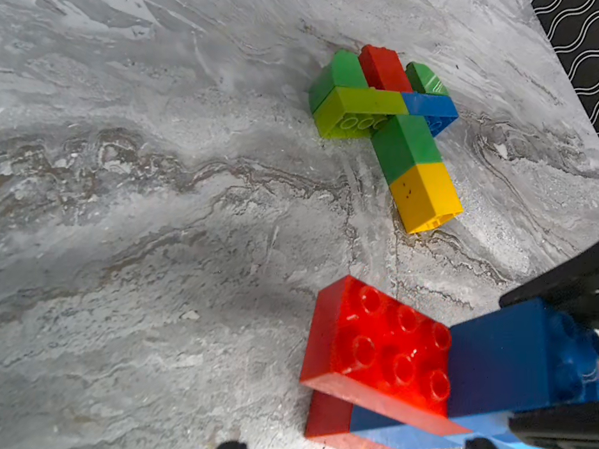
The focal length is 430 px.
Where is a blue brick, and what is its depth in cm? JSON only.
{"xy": [436, 106], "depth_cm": 35.0}
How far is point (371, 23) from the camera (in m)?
0.401
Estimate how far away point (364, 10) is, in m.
0.405
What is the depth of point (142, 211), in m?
0.210
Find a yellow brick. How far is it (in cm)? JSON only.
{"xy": [423, 189], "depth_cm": 30.1}
